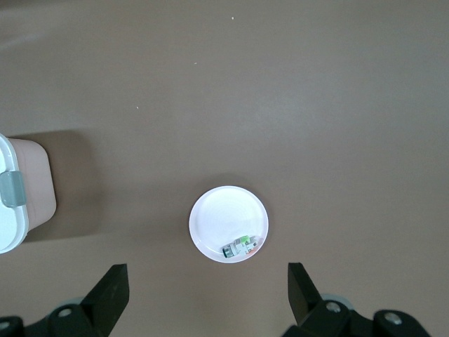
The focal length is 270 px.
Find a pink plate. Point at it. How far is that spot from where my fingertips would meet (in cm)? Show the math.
Where the fingertips would meet: at (208, 268), depth: about 16.4 cm
Pink plate: at (210, 210), depth: about 64.1 cm
Ahead = object depth - fingertip depth = 64.1 - 16.4 = 47.7 cm
Right of the fingertips: about -2.7 cm
Down from the fingertips: about 3.6 cm
Straight-line distance = sqrt(ahead^2 + right^2 + down^2) = sqrt(47.7^2 + (-2.7)^2 + 3.6^2) = 47.9 cm
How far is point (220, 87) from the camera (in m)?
0.616
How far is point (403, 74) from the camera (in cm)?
60.3
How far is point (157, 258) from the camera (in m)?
0.660
